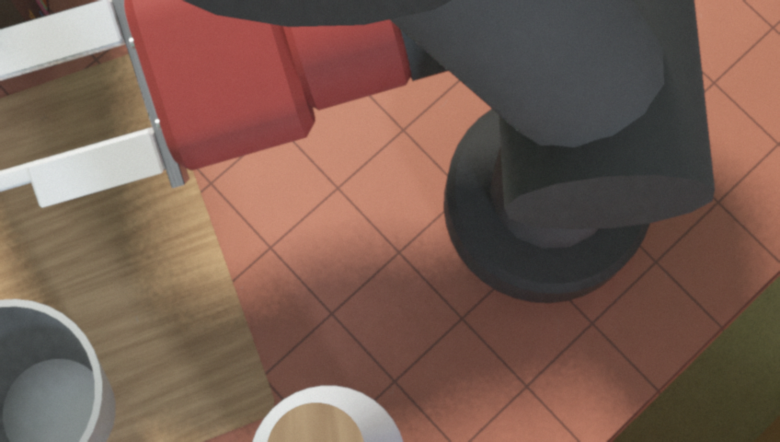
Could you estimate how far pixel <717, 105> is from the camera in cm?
About 62.9 cm.
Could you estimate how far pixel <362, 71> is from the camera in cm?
About 47.5 cm.
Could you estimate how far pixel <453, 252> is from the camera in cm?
About 60.7 cm.
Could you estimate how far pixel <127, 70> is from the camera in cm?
About 62.9 cm.
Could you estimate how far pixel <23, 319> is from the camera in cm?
About 52.8 cm.
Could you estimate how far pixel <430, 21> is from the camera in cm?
About 30.6 cm.
